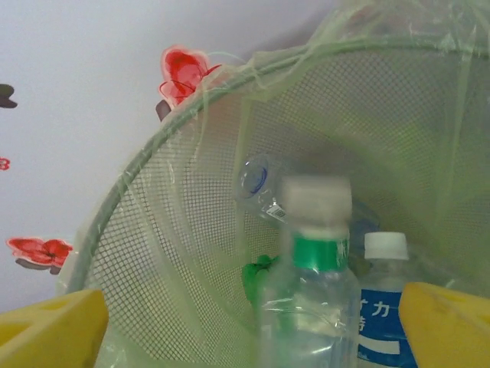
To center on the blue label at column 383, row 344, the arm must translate right.
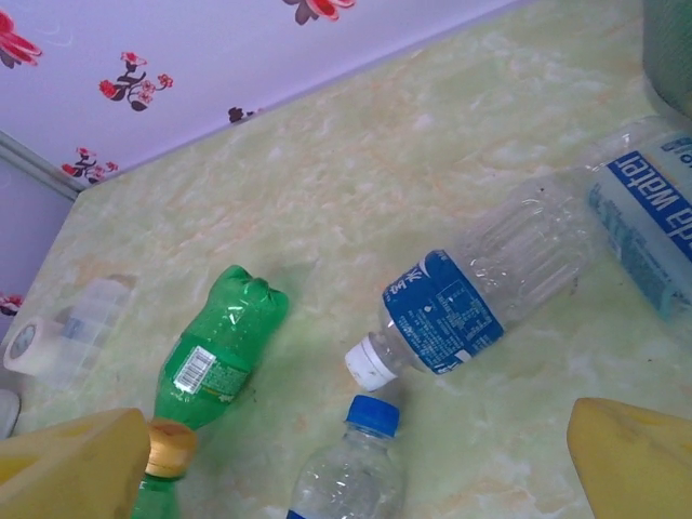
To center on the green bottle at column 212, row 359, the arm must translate left.
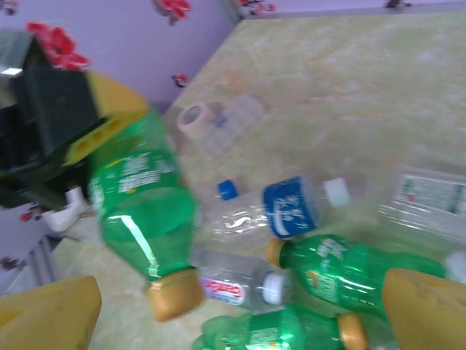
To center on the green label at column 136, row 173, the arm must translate left.
